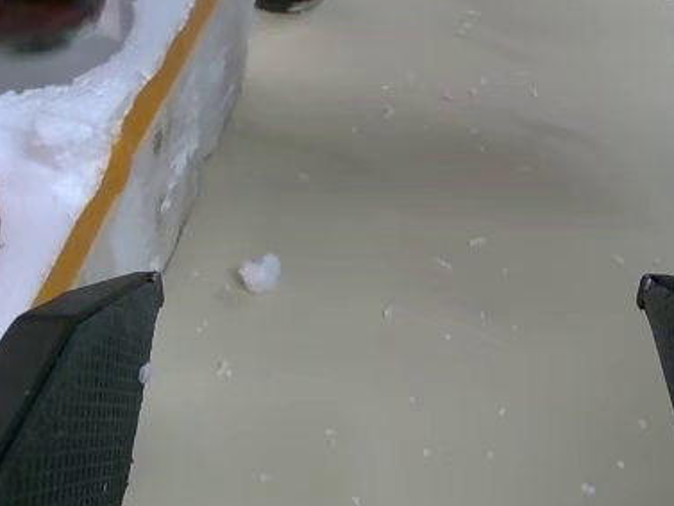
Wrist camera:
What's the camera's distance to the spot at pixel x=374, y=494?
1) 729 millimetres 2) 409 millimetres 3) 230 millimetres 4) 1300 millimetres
3

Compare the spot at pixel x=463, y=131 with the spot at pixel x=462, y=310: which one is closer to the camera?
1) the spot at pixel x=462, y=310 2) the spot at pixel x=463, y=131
1

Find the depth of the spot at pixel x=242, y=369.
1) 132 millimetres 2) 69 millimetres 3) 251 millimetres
3

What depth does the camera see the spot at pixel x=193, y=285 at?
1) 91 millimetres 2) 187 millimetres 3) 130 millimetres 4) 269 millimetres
4

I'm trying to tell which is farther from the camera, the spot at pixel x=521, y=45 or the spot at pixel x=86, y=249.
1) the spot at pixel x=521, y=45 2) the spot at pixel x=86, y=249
1

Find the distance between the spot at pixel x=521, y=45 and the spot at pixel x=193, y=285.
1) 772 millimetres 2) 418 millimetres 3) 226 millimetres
3

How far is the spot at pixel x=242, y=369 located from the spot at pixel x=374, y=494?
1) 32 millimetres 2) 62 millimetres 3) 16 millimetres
2

